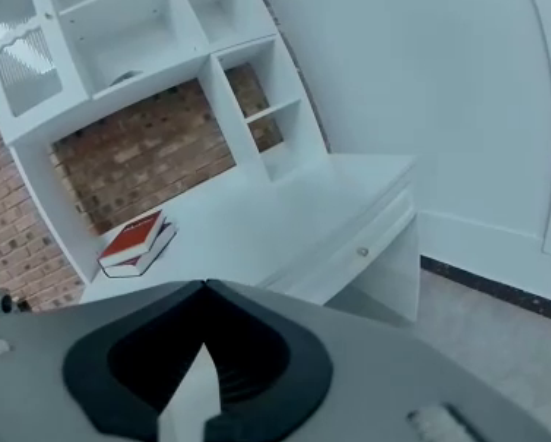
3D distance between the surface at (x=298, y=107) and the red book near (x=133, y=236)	74.8cm
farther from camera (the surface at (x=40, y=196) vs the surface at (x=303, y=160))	The surface at (x=303, y=160)
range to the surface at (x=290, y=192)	69.6cm
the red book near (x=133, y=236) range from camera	57.6cm
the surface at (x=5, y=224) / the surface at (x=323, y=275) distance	122.8cm
